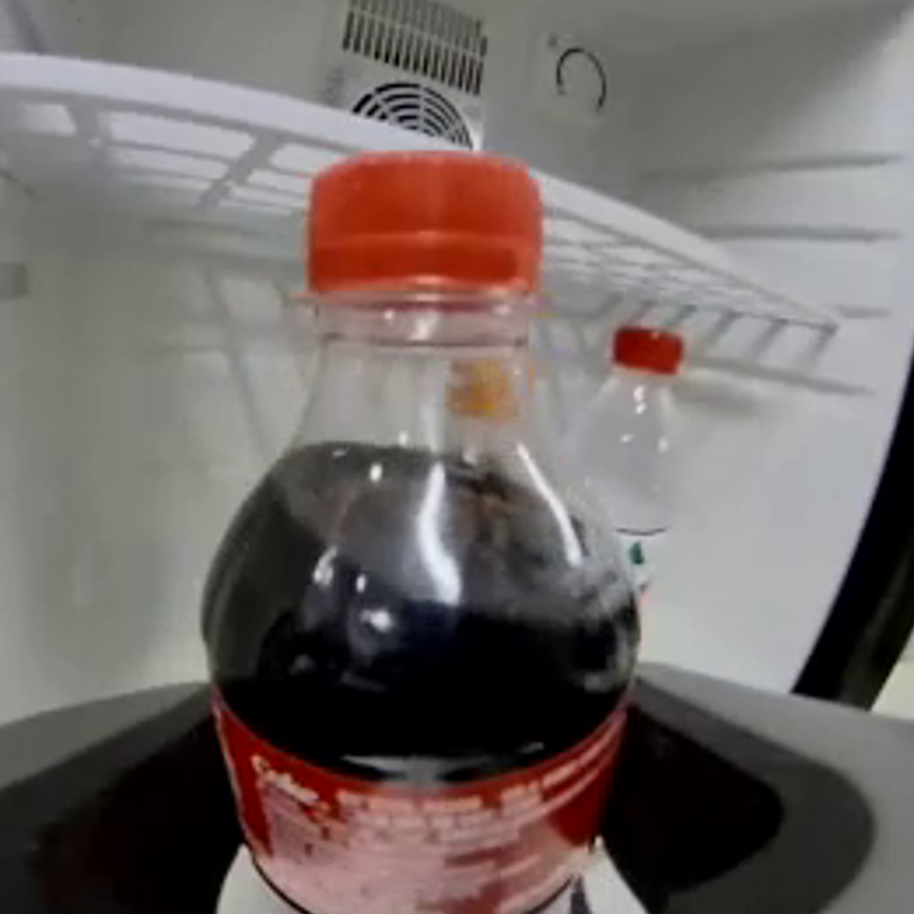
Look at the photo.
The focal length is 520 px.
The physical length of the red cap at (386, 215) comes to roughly 34 mm.
